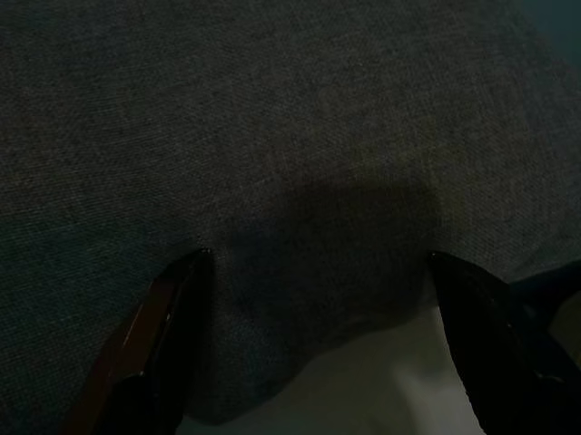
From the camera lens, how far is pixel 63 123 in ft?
0.324

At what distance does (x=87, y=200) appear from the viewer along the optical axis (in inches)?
3.70

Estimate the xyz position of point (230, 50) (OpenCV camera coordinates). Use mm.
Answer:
(-18, -48, 109)

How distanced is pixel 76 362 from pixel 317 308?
0.064 m

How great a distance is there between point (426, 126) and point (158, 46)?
0.081m

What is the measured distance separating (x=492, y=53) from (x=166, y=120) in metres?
0.102

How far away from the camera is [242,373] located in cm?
10.4

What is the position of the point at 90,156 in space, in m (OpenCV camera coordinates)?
(-0.054, -0.015, 0.098)

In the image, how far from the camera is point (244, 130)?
0.337 ft

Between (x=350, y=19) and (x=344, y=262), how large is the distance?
0.247ft

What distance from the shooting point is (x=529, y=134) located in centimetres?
11.1

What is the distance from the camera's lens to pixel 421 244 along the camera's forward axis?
105 millimetres

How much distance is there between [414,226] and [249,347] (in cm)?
5.8

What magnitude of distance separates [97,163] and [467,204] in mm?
103

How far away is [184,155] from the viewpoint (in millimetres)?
101

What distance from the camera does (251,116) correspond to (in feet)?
0.342

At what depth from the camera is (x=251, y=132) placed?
10.2 centimetres

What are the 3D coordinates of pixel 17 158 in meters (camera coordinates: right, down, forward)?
(-0.071, -0.014, 0.095)
